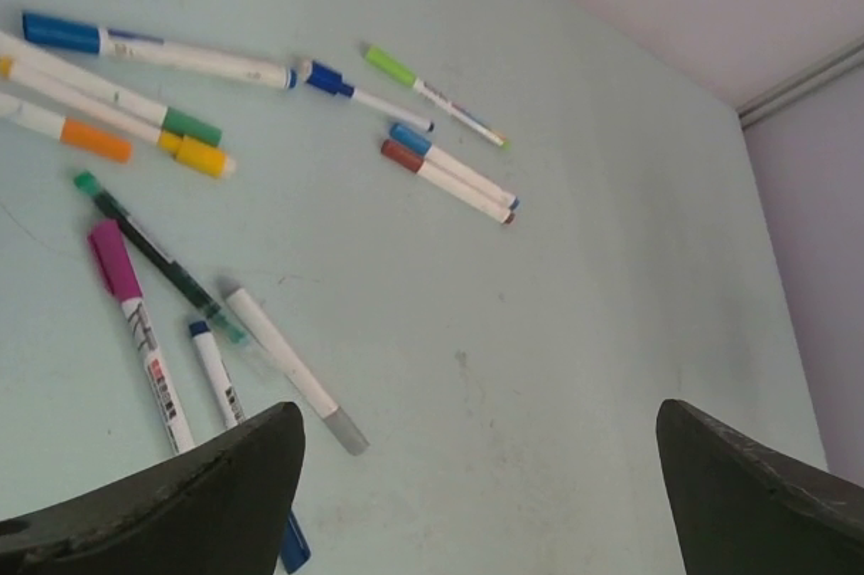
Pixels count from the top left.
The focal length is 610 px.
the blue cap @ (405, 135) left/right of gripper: left
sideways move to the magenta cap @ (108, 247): 18 cm left
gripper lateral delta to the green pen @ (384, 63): 7 cm left
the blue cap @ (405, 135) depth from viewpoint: 45 cm
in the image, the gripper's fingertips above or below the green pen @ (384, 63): below
